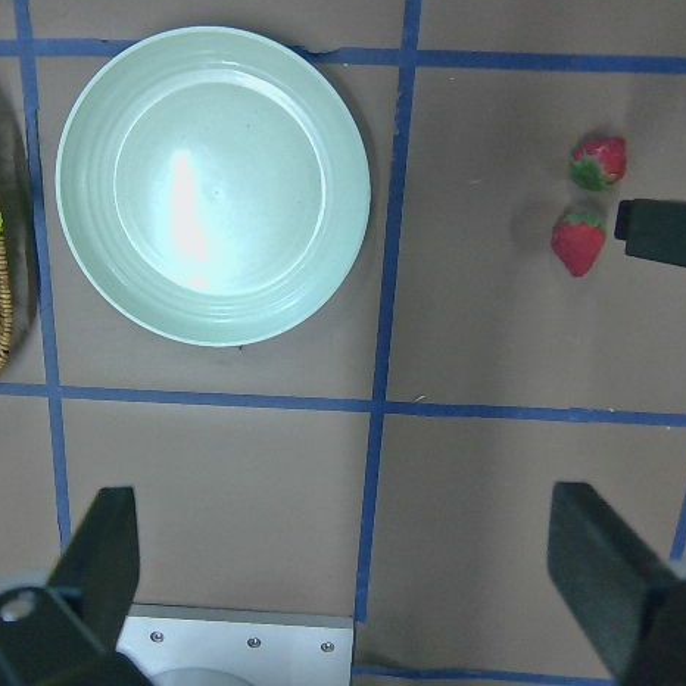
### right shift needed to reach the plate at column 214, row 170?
nope

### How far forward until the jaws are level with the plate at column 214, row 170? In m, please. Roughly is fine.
roughly 0.30 meters

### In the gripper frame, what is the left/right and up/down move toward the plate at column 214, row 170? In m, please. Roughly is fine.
0.07 meters left / 0.08 meters up

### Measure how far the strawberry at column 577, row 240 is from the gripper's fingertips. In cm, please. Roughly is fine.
roughly 34 centimeters

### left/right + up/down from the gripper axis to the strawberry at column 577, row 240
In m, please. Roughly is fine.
0.16 meters right / 0.04 meters up

